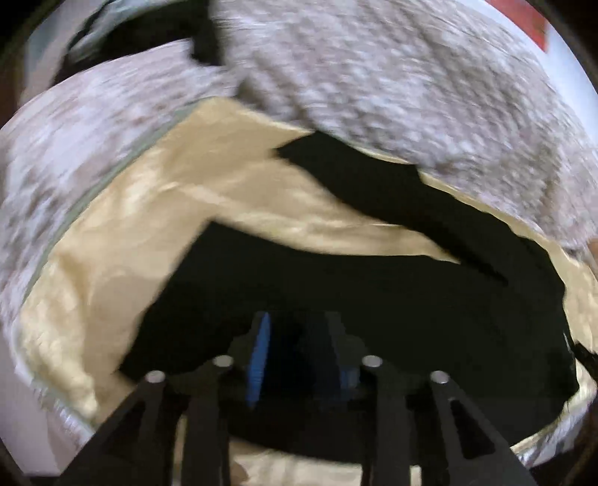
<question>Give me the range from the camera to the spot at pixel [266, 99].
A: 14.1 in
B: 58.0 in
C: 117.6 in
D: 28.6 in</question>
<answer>A</answer>
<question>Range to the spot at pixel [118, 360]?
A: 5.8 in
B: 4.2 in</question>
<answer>B</answer>
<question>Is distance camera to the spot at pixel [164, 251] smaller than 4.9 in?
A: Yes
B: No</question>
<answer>B</answer>
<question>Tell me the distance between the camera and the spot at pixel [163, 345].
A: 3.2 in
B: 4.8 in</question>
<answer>B</answer>
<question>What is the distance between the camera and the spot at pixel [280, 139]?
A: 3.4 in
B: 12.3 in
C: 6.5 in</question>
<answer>B</answer>
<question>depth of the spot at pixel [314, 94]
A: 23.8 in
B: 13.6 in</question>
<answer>B</answer>
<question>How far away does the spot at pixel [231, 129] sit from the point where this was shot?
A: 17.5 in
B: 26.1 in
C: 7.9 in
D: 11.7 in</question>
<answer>D</answer>
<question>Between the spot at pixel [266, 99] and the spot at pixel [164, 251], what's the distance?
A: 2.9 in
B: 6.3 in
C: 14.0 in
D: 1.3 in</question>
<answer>C</answer>
